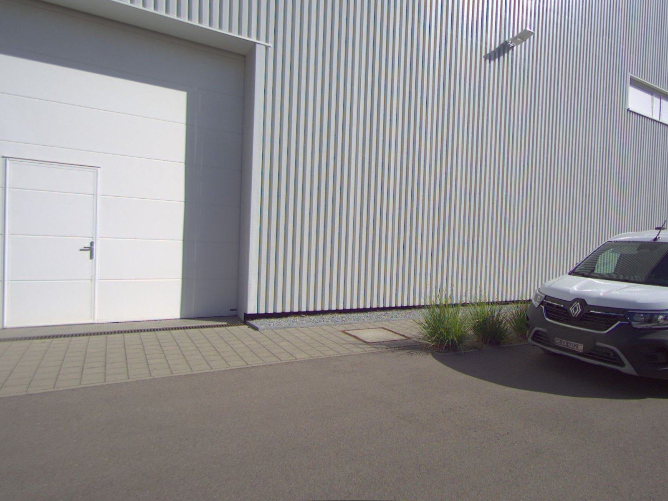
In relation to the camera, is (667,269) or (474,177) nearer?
(667,269)

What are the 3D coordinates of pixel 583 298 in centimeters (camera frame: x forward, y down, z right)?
(444, 52, 277)

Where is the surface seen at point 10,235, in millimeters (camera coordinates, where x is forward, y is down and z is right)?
(5854, -199, -4424)

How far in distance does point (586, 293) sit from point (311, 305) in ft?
14.3

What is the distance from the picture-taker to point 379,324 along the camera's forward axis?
7.00 m

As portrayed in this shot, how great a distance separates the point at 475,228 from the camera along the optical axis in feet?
30.3

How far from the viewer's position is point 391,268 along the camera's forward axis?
8117mm

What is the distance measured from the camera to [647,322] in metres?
4.24

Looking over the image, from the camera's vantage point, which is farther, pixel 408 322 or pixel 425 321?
pixel 408 322

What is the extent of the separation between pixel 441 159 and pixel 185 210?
5201 mm

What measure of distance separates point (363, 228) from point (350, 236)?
0.32 meters

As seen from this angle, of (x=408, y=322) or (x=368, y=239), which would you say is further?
(x=368, y=239)

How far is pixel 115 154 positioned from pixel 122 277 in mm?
1812

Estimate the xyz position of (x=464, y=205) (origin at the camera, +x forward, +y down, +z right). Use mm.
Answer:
(9012, -956, 2918)

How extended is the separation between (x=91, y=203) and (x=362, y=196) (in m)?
4.38

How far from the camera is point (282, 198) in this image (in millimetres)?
7009

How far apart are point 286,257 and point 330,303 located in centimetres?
117

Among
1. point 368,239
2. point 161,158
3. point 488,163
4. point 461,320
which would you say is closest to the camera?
point 461,320

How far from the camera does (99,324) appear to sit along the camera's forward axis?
6.38m

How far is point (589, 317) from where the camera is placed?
4431 millimetres

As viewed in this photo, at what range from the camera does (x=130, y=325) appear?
653 cm

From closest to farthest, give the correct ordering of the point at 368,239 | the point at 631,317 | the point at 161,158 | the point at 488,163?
the point at 631,317
the point at 161,158
the point at 368,239
the point at 488,163

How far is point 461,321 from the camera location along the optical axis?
18.6 feet
